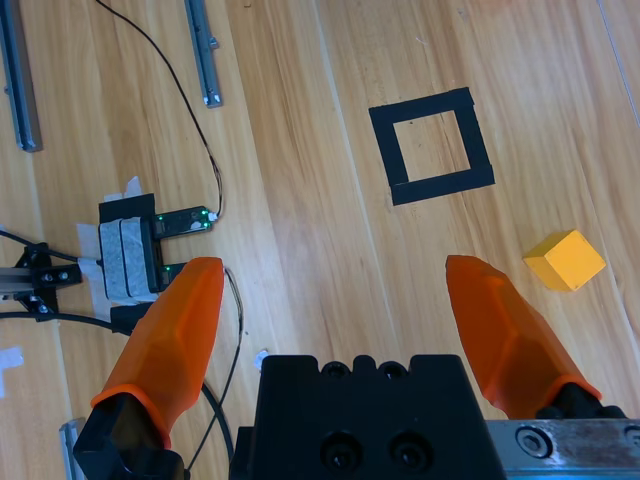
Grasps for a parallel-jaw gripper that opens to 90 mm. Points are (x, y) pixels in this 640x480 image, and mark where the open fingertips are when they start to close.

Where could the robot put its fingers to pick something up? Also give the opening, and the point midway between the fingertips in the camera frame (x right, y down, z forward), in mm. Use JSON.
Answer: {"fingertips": [[531, 229], [578, 295]], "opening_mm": 73, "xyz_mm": [219, 13, 363]}

